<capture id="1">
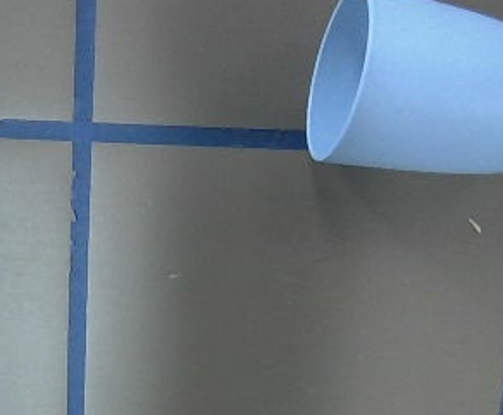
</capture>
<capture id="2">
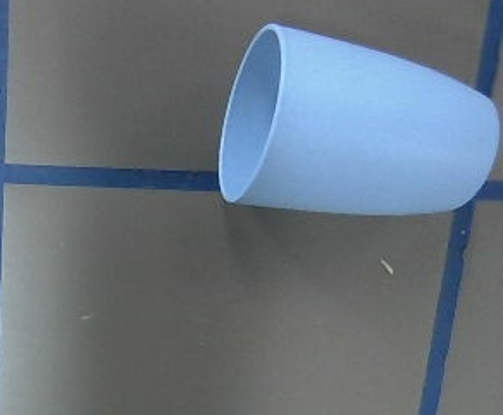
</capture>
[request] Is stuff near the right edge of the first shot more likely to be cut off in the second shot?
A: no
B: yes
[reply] A
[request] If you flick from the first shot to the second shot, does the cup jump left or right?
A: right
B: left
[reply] B
